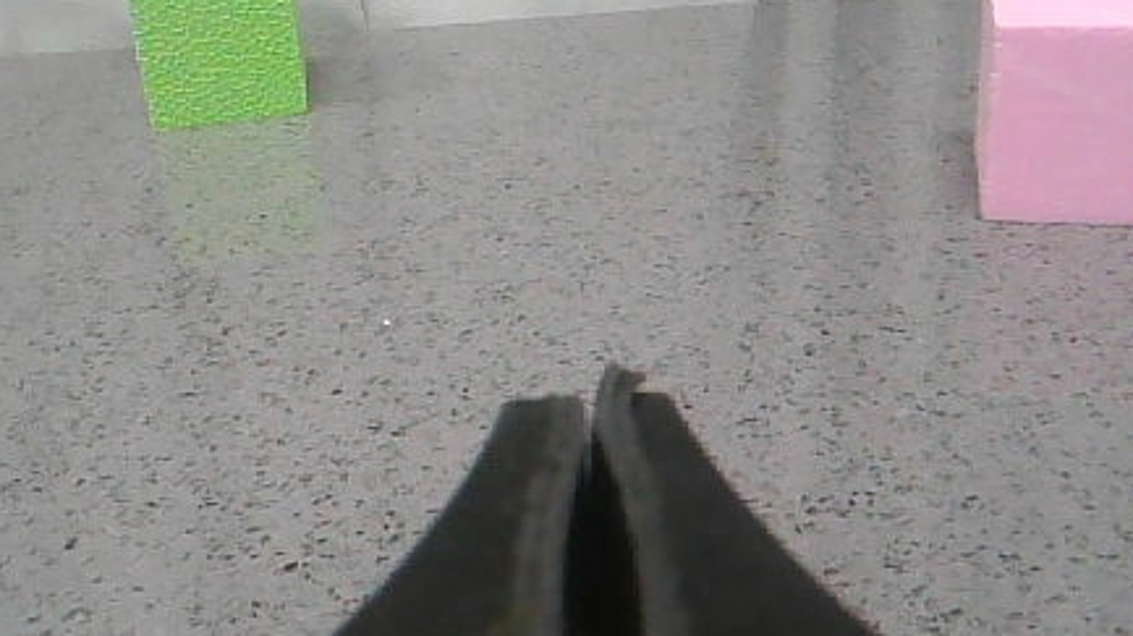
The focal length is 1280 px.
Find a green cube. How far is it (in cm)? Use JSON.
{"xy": [213, 11], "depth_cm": 49.3}
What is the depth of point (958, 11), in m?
0.595
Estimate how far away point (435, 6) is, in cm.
63.5
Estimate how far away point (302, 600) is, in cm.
24.2
